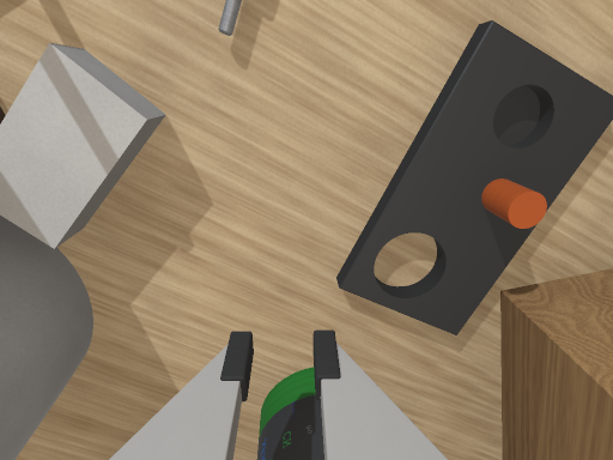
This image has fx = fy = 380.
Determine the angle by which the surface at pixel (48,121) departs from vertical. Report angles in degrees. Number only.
90

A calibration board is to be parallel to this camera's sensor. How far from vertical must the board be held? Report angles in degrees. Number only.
69

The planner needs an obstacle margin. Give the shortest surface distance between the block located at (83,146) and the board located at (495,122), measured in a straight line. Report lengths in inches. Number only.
2.9

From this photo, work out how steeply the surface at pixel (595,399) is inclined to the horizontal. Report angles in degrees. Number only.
90

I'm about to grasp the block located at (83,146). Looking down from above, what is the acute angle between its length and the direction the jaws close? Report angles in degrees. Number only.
49

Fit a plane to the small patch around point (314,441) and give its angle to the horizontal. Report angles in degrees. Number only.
90

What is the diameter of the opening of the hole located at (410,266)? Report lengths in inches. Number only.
1.0

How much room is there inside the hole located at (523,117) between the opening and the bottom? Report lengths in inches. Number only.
0.3

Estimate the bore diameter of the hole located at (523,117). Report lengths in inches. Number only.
0.7

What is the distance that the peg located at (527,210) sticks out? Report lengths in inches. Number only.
0.6

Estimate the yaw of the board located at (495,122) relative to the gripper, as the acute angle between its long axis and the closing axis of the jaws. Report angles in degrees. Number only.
64

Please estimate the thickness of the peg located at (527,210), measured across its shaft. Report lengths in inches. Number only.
0.4

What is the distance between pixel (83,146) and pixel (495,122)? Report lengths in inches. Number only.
4.9

